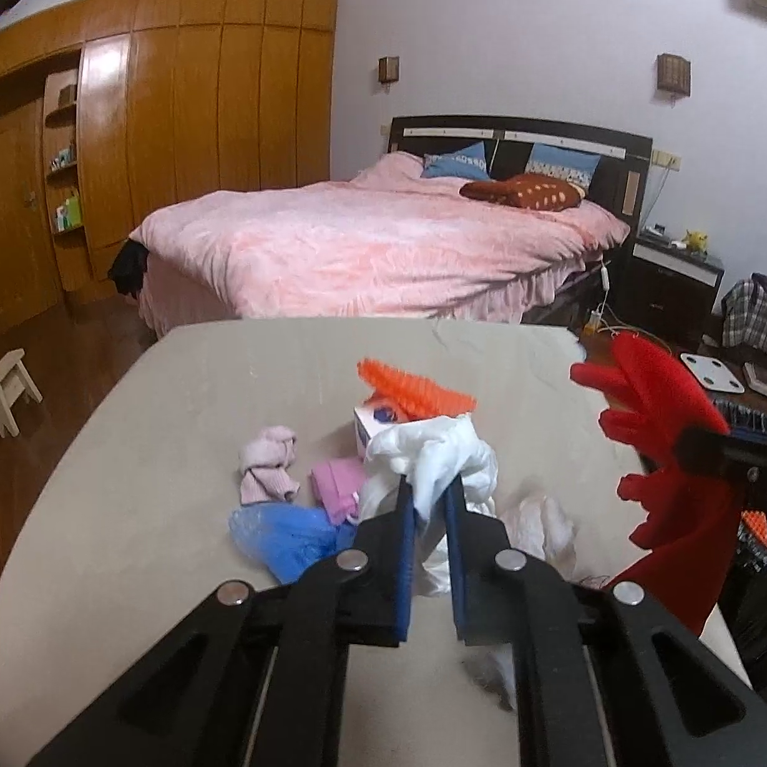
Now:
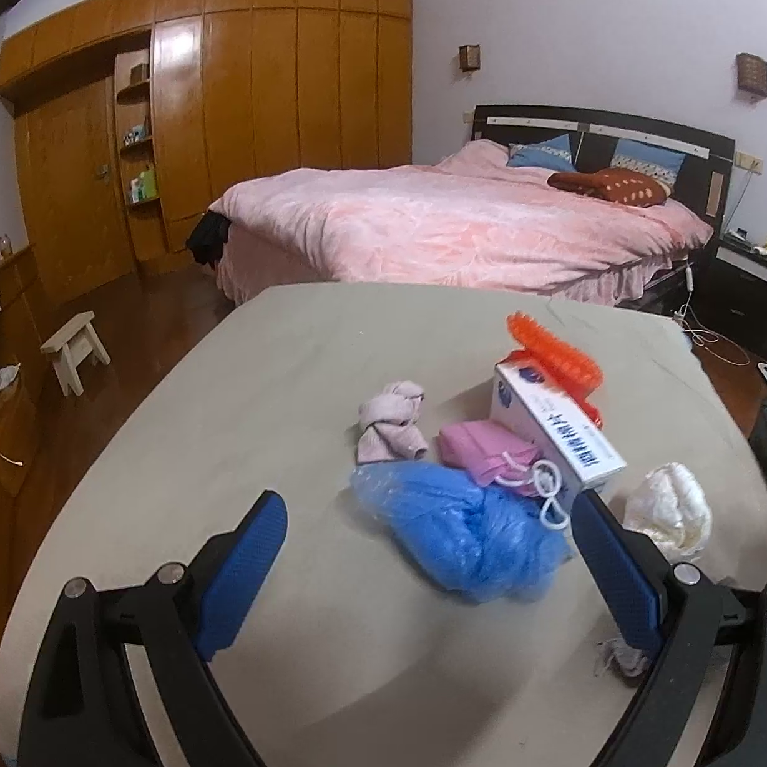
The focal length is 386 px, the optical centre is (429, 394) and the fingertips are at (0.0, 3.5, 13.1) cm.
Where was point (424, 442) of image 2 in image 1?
[292, 483]
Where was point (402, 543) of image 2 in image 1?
[275, 576]
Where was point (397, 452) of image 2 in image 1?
[271, 493]
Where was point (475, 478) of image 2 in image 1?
[330, 518]
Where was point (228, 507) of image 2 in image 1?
[135, 552]
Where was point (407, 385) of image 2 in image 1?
[279, 430]
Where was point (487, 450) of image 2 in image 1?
[341, 490]
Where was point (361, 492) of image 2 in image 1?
[236, 534]
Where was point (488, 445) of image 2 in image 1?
[343, 486]
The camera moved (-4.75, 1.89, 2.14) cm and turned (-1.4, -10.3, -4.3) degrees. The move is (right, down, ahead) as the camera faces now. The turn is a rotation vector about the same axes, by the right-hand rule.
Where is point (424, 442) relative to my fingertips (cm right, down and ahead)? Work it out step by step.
Same point in image 1: (292, 483)
Lens distortion: too large to triangulate
Depth ≈ 22.6 cm
Right of the camera = (x - centre x) · depth / focal length = (424 - 429) · 22.6 / 386 = -0.3 cm
Down from the camera = (y - centre y) · depth / focal length = (442 - 394) · 22.6 / 386 = 2.8 cm
Offset = (right, down, depth) - fingertips = (-0.3, 2.8, 22.6) - (0.0, 3.5, 13.1) = (-0.3, -0.7, 9.5) cm
Between the fingers? no
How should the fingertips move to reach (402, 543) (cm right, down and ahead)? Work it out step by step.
Same point in image 1: (275, 576)
Lens distortion: too large to triangulate
Depth ≈ 20.1 cm
Right of the camera ≈ -1.5 cm
Down from the camera ≈ 8.2 cm
Offset = (right, down, depth) - fingertips = (-1.5, 8.2, 20.1) - (0.0, 3.5, 13.1) = (-1.5, 4.7, 7.0) cm
Between the fingers? no
